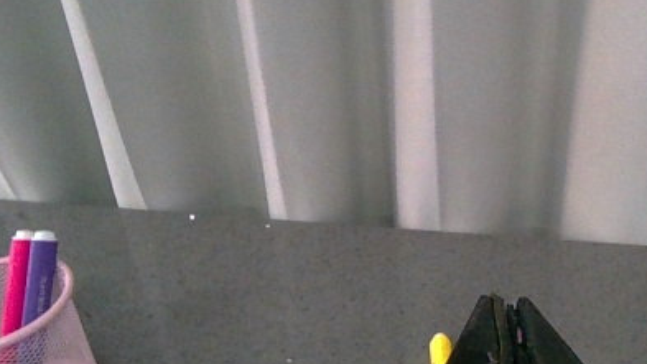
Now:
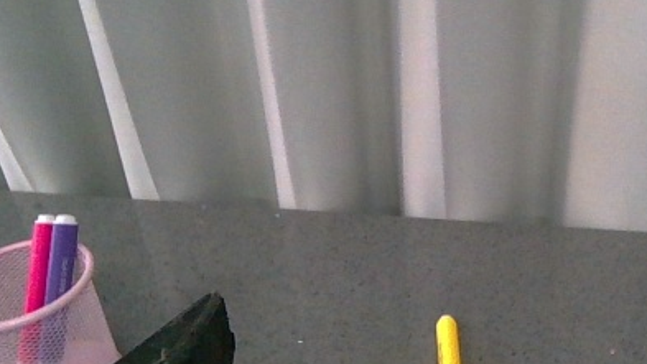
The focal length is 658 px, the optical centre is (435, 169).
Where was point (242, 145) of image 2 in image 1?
[232, 153]
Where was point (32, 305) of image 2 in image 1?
[8, 327]
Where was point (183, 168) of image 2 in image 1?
[171, 177]
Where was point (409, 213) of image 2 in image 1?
[402, 224]
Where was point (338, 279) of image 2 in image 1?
[329, 293]
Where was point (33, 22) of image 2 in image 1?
[16, 26]
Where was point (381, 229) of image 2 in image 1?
[373, 241]
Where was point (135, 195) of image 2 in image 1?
[122, 203]
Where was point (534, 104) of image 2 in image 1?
[531, 114]
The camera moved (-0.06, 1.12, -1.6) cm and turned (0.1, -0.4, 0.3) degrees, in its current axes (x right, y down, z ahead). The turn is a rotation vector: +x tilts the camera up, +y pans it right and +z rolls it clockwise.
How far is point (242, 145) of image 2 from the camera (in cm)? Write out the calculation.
Same point in image 1: (232, 153)
Lens distortion: small
Corrected for the turn = (232, 153) rotated by (-0.1, 0.4, -0.3) degrees = (237, 155)
Parallax in y = 155 - 145 = 10 px
Pixels from centre = 155 - 169 = -14 px
Depth = (focal length * move down - pixels from centre * move ahead) / parallax = (658 * 1.12 - (-14) * (-1.6)) / 10 = (736.96 - 22.4) / 10 = 714.56 / 10 = 71.5 cm
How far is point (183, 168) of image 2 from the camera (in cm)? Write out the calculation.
Same point in image 1: (171, 177)
Lens distortion: small
Corrected for the turn = (171, 177) rotated by (-0.1, 0.4, -0.3) degrees = (176, 179)
Parallax in y = 179 - 168 = 11 px
Pixels from centre = 179 - 169 = 10 px
Depth = (focal length * move down - pixels from centre * move ahead) / parallax = (658 * 1.12 - 10 * (-1.6)) / 11 = (736.96 - (-16)) / 11 = 752.96 / 11 = 68.5 cm
